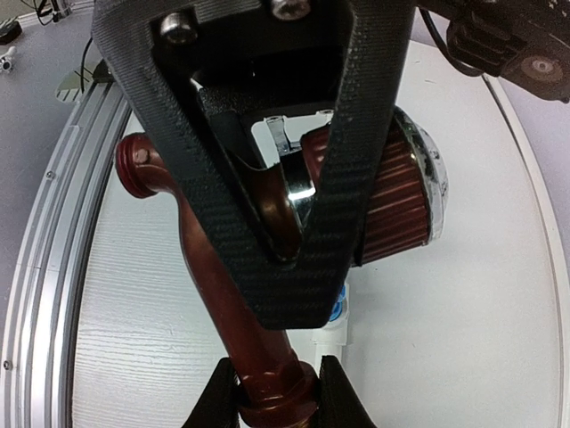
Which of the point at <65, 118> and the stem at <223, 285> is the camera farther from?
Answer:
point at <65, 118>
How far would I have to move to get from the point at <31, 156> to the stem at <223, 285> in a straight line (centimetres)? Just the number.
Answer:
44.2
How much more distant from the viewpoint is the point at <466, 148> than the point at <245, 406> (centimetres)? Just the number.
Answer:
37.1
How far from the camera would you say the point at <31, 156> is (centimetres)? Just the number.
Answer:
33.8
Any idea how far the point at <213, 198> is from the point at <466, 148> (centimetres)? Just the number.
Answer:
52.5
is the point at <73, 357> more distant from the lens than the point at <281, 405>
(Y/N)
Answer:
Y
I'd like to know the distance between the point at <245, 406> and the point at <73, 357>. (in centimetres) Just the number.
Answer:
28.9
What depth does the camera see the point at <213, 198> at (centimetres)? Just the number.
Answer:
6.2
